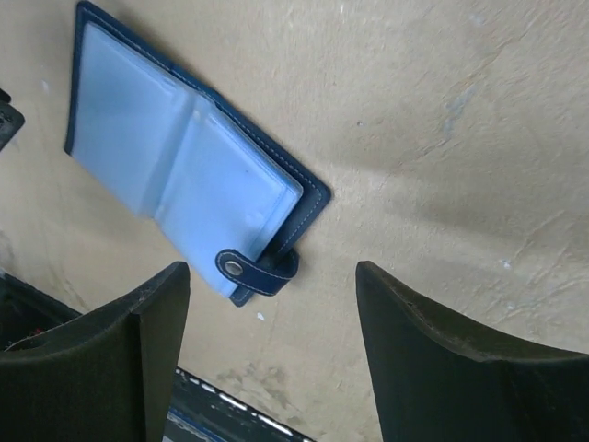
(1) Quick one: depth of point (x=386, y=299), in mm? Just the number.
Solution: 107
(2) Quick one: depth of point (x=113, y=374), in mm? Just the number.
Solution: 77
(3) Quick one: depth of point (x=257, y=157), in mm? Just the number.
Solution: 186
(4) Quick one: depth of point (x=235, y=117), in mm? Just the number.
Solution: 190
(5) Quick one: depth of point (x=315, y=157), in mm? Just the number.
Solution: 182
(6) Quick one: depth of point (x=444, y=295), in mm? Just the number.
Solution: 179
